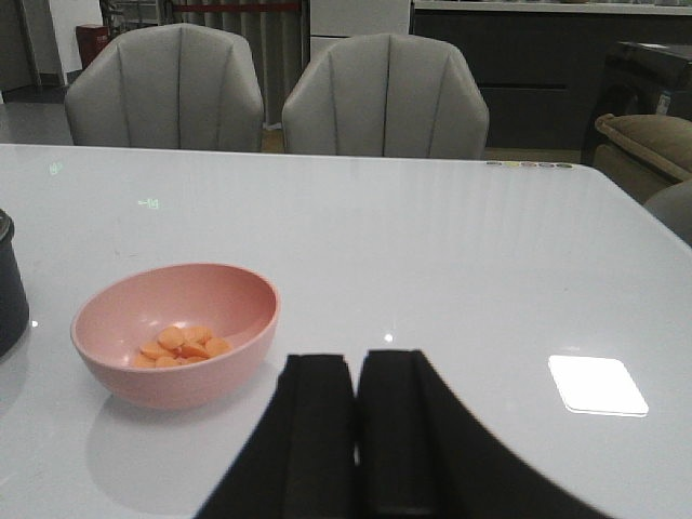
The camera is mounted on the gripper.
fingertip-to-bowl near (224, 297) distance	12.6 inches
